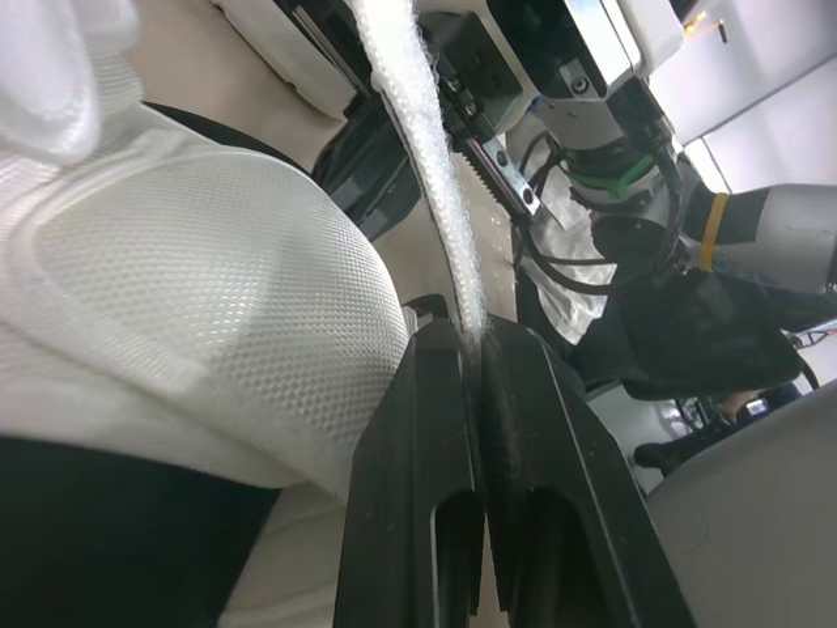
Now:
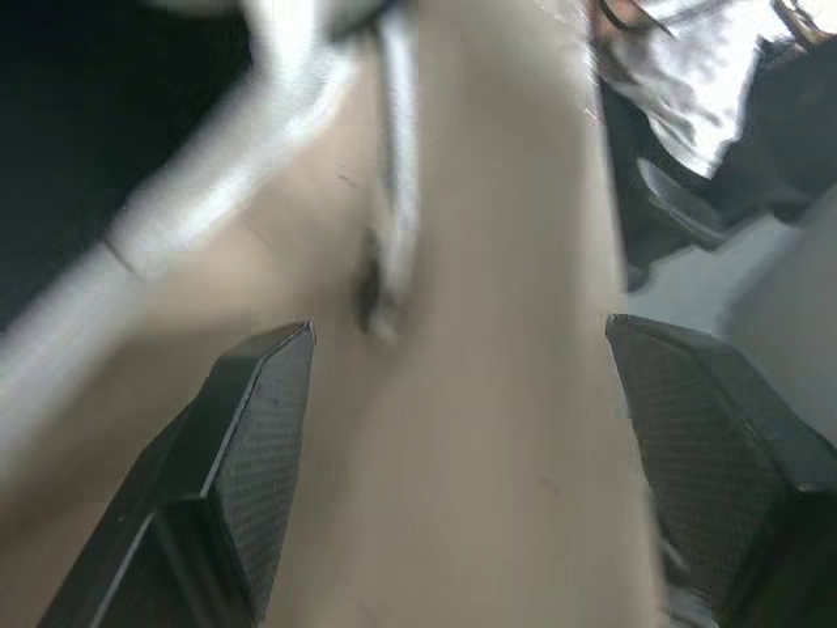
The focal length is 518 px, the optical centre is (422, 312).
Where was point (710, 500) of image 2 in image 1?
on the gripper
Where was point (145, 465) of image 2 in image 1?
on the gripper
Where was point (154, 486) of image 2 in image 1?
on the gripper
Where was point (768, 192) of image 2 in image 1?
[624, 372]
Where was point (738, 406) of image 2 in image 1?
on the gripper
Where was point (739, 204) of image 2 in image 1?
[601, 377]
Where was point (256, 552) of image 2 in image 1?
on the gripper
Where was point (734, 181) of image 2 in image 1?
[599, 356]
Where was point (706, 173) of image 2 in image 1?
[576, 342]
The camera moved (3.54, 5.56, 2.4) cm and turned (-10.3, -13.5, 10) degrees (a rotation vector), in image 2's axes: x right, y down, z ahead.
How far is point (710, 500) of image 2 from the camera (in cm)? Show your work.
Same point in image 1: it moves with the camera, so can't triangulate
Depth ≈ 7.0 cm
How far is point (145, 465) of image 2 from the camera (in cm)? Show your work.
Same point in image 1: it moves with the camera, so can't triangulate
Depth ≈ 6.3 cm
